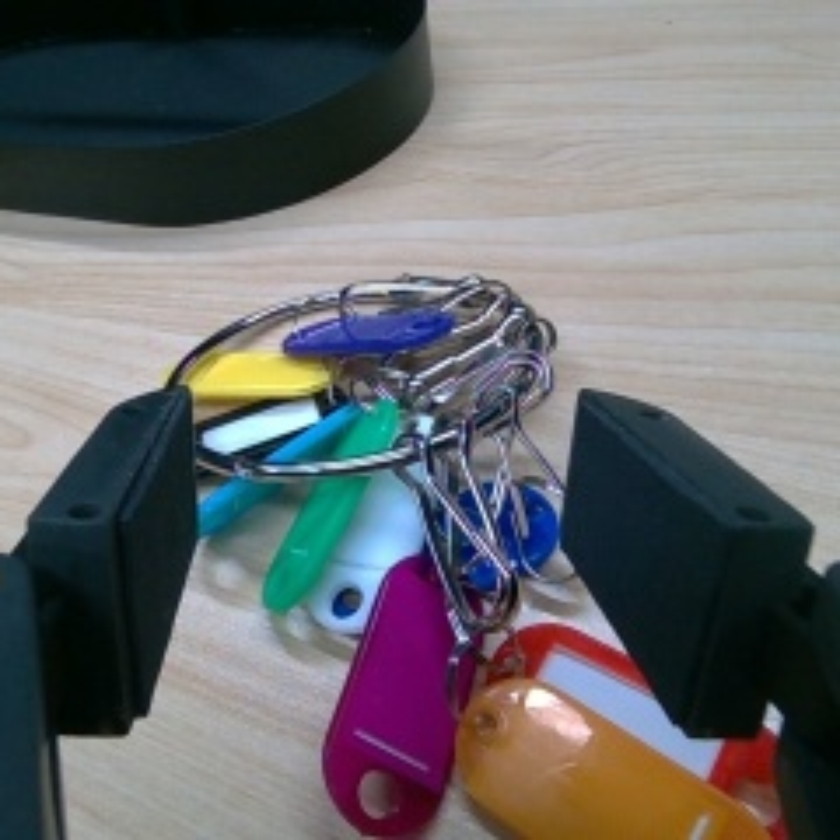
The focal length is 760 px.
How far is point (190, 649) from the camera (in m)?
0.150
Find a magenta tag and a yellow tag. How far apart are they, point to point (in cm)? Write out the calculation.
Magenta tag: at (390, 733), depth ≈ 12.0 cm
Yellow tag: at (253, 376), depth ≈ 18.9 cm
Difference across the image ≈ 6.6 cm
Depth difference = 18.9 − 12.0 = 6.9 cm
Straight-line distance = √(difference across the image² + depth difference²) = √(6.6² + 6.9²) = 9.5 cm
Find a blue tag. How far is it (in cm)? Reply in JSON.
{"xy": [400, 330], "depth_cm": 17.8}
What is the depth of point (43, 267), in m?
0.258
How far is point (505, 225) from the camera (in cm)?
22.3
